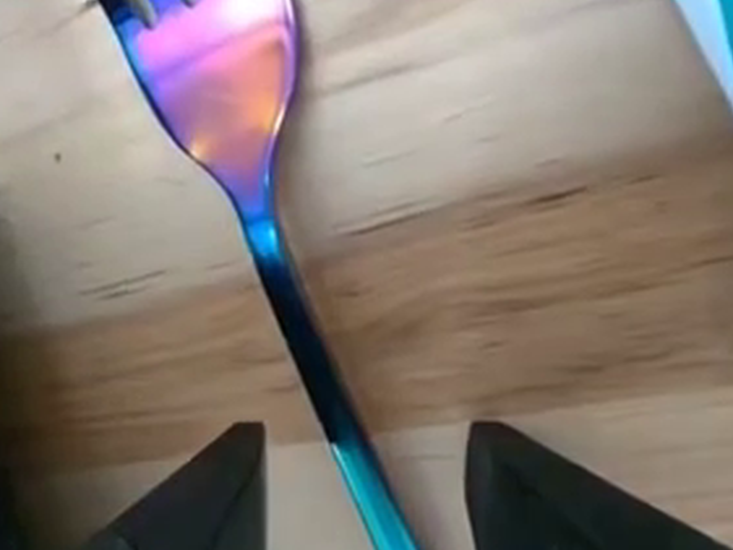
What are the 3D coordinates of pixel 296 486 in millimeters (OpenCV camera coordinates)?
(-10, 29, 116)

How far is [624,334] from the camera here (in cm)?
9.8

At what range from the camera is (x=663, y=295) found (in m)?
0.10

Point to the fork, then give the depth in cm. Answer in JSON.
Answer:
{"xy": [223, 58], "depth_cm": 10.3}

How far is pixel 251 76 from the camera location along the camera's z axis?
10.3 centimetres

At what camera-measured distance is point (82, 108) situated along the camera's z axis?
0.11 metres

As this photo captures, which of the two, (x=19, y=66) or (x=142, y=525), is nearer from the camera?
(x=142, y=525)

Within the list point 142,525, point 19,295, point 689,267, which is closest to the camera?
point 142,525

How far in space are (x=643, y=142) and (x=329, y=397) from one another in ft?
0.16

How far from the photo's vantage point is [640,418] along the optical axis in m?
0.10

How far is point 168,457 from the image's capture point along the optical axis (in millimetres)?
121

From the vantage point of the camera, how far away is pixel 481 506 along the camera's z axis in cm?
9.9

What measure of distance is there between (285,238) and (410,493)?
37 millimetres

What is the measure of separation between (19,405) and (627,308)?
9.0 cm

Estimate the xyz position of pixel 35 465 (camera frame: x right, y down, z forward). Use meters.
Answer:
(-0.053, 0.030, 0.129)

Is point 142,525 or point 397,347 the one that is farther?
point 397,347

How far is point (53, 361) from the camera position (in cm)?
12.3

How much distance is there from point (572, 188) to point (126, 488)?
0.256 feet
